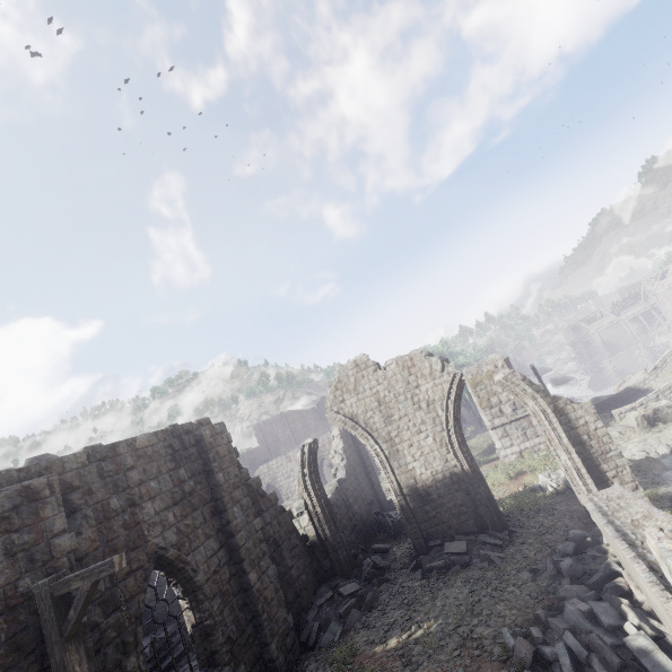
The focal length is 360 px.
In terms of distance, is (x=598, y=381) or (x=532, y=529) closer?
(x=532, y=529)

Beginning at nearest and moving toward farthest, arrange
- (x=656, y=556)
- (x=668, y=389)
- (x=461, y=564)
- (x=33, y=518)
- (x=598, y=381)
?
(x=656, y=556) < (x=33, y=518) < (x=461, y=564) < (x=668, y=389) < (x=598, y=381)

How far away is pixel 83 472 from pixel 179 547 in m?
3.04

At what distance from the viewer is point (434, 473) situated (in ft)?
43.4

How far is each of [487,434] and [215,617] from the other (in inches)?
1157

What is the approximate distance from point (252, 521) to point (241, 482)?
1201 mm

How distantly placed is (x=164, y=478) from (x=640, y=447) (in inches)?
826

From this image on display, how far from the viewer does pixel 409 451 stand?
44.4 feet

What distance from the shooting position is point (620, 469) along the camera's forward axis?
11.5m

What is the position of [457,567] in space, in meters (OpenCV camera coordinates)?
(3.79, 7.20, 11.21)

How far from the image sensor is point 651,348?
57213mm

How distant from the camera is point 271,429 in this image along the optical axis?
60.7 meters

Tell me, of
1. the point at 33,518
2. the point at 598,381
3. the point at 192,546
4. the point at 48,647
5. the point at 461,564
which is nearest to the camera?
the point at 48,647

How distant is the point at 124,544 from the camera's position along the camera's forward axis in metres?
7.99

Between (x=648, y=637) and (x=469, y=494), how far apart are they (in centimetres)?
717

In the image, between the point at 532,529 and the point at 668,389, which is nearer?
the point at 532,529

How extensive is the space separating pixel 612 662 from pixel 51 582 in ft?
28.8

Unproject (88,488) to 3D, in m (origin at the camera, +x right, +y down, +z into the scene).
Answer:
(-5.25, 3.27, 7.80)

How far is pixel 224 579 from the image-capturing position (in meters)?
9.84

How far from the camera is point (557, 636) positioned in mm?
6816

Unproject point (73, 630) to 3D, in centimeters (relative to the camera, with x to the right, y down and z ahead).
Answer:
(-386, 437, 544)

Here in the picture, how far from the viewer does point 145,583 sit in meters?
7.95

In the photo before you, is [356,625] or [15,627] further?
[356,625]
